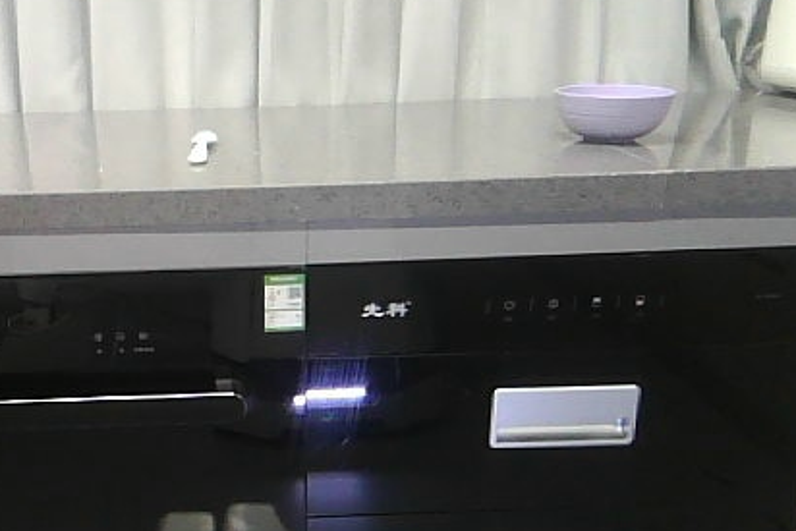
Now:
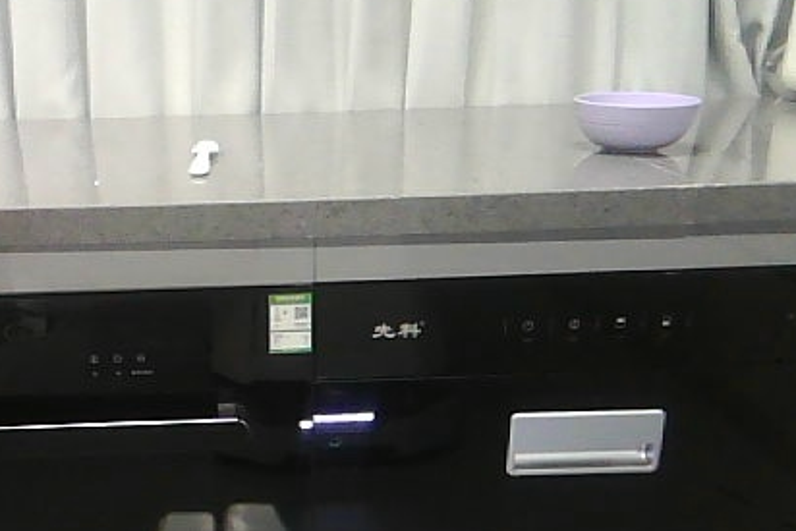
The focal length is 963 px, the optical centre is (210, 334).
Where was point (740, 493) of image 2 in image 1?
[712, 465]
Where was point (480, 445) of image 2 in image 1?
[465, 419]
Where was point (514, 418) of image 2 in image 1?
[497, 393]
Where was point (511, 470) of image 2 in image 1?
[494, 443]
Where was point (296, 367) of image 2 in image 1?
[290, 345]
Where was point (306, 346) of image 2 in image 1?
[299, 325]
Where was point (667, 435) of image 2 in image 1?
[642, 409]
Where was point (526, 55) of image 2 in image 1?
[514, 50]
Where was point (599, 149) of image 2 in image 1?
[580, 139]
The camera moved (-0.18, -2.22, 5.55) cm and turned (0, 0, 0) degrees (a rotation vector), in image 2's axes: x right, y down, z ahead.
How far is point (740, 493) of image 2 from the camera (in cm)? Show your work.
Same point in image 1: (712, 465)
Lens distortion: small
Without the rotation = (712, 465) rotated by (0, 0, 0) degrees = (712, 465)
Parallax in x = 712 - 740 = -28 px
Pixels from centre = 712 - 210 = 502 px
Depth = (focal length * move right - pixels from centre * move ahead) / parallax = (963 * (-0.18) - 502 * 5.55) / (-28) = (-173.34 - 2786.1) / (-28) = -2959.44 / (-28) = 105.7 cm
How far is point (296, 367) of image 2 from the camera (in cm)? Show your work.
Same point in image 1: (290, 345)
Lens distortion: small
Without the rotation = (290, 345) rotated by (0, 0, 0) degrees = (290, 345)
Parallax in y = 345 - 367 = -22 px
Pixels from centre = 345 - 334 = 11 px
Depth = (focal length * move down - pixels from centre * move ahead) / parallax = (963 * (-2.22) - 11 * 5.55) / (-22) = (-2137.86 - 61.05) / (-22) = -2198.91 / (-22) = 100.0 cm
